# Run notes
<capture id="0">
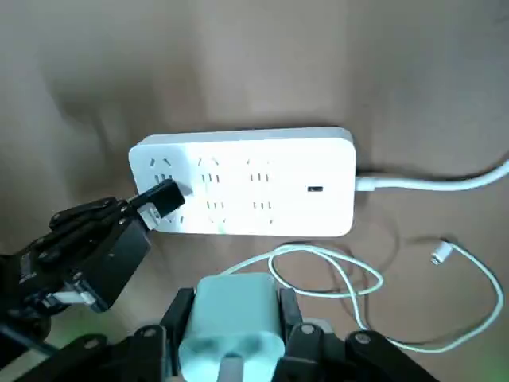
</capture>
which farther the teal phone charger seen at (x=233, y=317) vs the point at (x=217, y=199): The point at (x=217, y=199).
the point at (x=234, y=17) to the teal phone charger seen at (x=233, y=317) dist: 19.7 centimetres.
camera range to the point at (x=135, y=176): 26.2 centimetres.
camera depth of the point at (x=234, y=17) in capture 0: 21.7 centimetres.
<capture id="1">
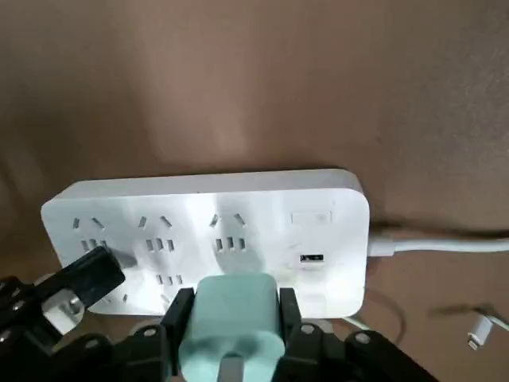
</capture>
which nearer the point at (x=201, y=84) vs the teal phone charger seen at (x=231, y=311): The teal phone charger seen at (x=231, y=311).
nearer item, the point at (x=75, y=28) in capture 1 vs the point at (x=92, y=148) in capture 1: The point at (x=75, y=28) in capture 1.
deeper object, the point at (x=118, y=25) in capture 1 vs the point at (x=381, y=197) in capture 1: The point at (x=381, y=197) in capture 1.
